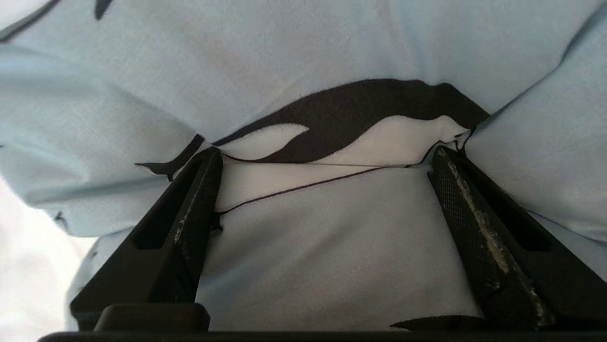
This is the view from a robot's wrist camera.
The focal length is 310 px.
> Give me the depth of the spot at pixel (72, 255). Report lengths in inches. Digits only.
5.5
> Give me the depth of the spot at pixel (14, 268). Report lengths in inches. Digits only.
5.9
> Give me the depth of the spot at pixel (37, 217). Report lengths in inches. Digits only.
5.5
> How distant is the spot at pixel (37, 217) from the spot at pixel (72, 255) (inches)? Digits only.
0.9
